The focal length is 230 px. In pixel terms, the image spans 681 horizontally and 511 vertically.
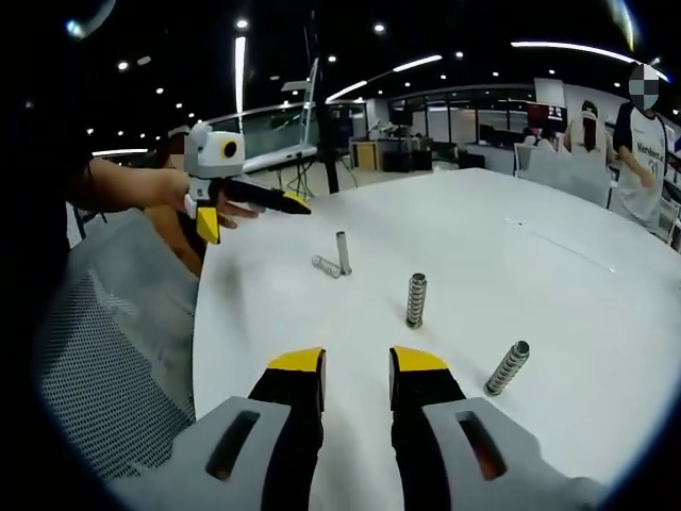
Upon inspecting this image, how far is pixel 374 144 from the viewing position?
189.02 inches

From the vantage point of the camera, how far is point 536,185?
0.698 m

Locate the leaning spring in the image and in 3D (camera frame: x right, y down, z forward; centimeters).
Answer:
(508, 367), at (10.6, 7.7, 10.7)

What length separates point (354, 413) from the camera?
0.442ft

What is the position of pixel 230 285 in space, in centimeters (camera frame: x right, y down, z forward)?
(-17.6, 5.1, 29.9)

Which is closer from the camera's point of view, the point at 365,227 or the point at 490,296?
the point at 490,296

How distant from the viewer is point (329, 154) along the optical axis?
0.705 m

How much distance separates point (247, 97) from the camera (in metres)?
4.218

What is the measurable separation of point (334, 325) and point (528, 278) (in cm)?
26.0

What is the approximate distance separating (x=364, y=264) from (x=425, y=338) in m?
0.149

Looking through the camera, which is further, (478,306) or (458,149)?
(458,149)

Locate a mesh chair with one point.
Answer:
[108, 352]

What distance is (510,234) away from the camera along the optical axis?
1.133 feet

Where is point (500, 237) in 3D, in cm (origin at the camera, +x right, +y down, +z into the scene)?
(27.1, -2.4, 33.8)

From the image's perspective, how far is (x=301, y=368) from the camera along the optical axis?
0.272 feet

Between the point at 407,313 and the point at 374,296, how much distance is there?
0.053 meters

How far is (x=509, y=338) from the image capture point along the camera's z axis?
0.546 feet

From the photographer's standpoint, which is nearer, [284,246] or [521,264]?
[521,264]

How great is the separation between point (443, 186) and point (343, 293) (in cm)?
57.4
